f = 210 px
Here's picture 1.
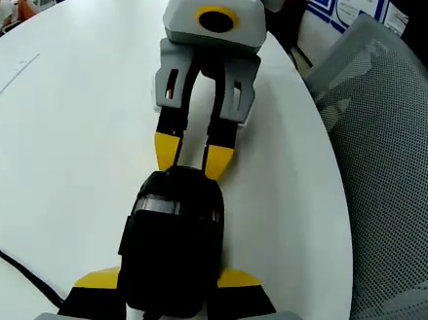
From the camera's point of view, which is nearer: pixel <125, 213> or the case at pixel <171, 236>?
The case at pixel <171, 236>.
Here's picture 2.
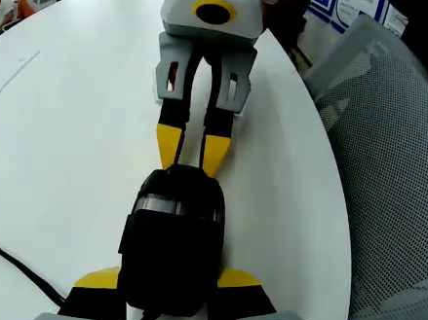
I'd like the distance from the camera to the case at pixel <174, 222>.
7.6 cm.
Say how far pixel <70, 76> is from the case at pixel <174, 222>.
32.1 cm.
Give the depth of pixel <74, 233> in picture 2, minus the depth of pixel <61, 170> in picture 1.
-3.0 cm.
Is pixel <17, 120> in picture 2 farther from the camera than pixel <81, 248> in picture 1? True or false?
True.
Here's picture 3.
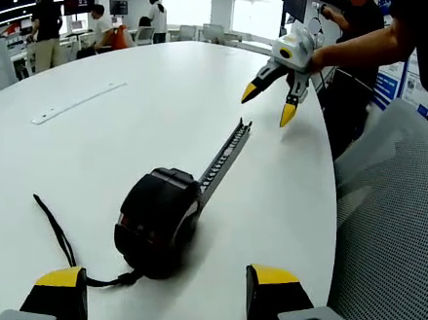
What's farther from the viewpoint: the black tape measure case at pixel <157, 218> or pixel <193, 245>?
Pixel <193, 245>.
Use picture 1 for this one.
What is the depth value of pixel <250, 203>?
18.9 cm.
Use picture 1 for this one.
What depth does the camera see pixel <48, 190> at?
15.5 cm.
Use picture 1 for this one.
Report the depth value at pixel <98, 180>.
17.4 cm.
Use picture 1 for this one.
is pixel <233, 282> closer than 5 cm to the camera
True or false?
False.
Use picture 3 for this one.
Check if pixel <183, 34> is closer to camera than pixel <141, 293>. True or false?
False.
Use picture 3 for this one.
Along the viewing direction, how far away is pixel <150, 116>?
40.1 cm.
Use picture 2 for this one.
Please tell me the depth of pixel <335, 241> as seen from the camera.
18.2 cm.
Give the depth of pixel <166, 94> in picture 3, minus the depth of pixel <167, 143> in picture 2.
33.8 cm.
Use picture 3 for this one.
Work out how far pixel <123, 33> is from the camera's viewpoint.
281.6 cm.
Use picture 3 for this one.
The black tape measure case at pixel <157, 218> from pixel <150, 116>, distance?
31.2 cm.
